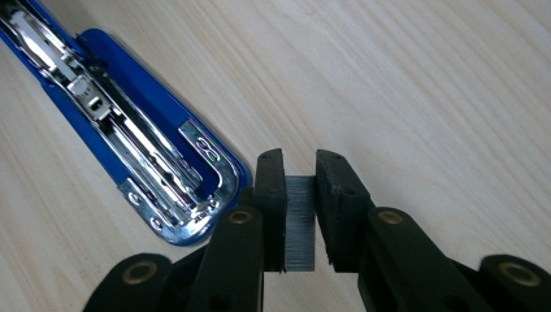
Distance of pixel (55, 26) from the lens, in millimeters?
141

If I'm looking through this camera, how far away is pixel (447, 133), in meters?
0.154

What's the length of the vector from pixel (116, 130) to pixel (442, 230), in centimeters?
17.9

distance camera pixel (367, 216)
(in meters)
0.072

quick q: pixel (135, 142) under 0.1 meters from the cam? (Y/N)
N.

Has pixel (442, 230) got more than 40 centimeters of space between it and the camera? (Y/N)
N.

